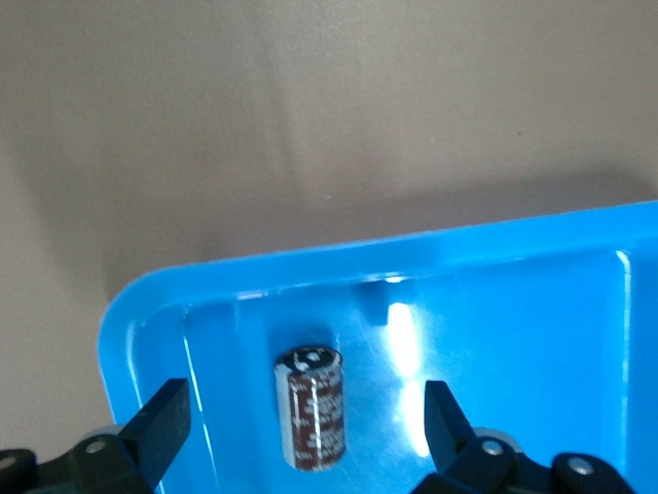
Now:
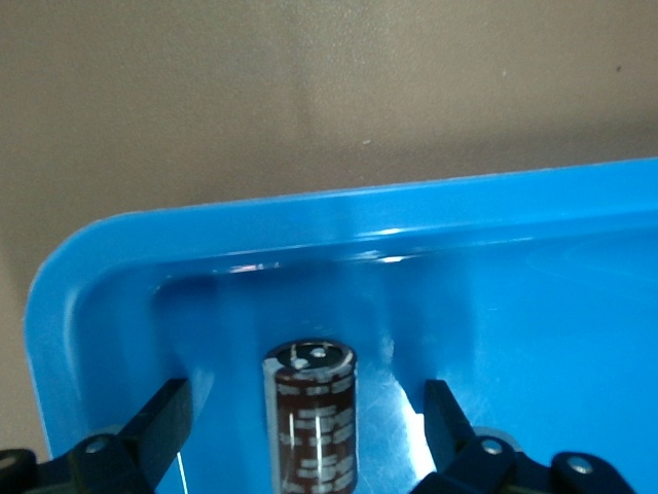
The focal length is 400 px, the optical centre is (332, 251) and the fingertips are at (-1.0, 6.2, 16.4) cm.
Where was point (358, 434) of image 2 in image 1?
[345, 414]
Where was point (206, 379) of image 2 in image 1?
[227, 379]
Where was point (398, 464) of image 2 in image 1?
[373, 436]
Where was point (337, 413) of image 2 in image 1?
[333, 400]
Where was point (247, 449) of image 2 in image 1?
[261, 430]
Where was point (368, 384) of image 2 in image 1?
[350, 377]
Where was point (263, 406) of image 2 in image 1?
[275, 398]
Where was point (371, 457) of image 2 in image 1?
[352, 431]
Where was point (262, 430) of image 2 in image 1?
[274, 415]
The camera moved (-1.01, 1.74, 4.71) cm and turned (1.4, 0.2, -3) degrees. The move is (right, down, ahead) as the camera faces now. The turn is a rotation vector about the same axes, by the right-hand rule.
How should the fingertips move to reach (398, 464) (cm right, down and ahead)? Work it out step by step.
In image 1: (373, 436)
Lens distortion: small
Corrected for the turn = (373, 436) rotated by (-1.4, -0.2, 3) degrees = (362, 450)
Shift in x = 362 − 398 = -36 px
Pixels from centre = 362 − 332 = 30 px
Depth = (focal length × move right − pixels from centre × move ahead) ÷ shift = (400 × (-1.01) − 30 × 4.71) ÷ (-36) = (-404 − 141.3) ÷ (-36) = -545.3 ÷ (-36) = 15.1 cm
Right of the camera = (x − centre x) × depth ÷ focal length = (398 − 332) × 15.1 ÷ 400 = 2.5 cm
Down from the camera = (y − centre y) × depth ÷ focal length = (464 − 251) × 15.1 ÷ 400 = 8.0 cm
From the fingertips = (right, down, depth) − fingertips = (2.5, 8.0, 15.1) − (-1.0, 6.2, 16.4) = (3.5, 1.8, -1.3) cm
Is that point where the fingertips would close? no
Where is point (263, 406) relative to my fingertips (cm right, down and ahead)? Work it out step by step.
In image 1: (275, 398)
Lens distortion: small
Corrected for the turn = (275, 398) rotated by (-1.4, -0.2, 3) degrees = (265, 406)
Shift in x = 265 − 263 = 2 px, too small to triangulate
Depth ≈ 14.7 cm
Right of the camera = (x − centre x) × depth ÷ focal length = (263 − 332) × 14.7 ÷ 400 = -2.5 cm
Down from the camera = (y − centre y) × depth ÷ focal length = (406 − 251) × 14.7 ÷ 400 = 5.7 cm
From the fingertips = (right, down, depth) − fingertips = (-2.5, 5.7, 14.7) − (-1.0, 6.2, 16.4) = (-1.5, -0.5, -1.7) cm
Is that point where the fingertips would close? yes
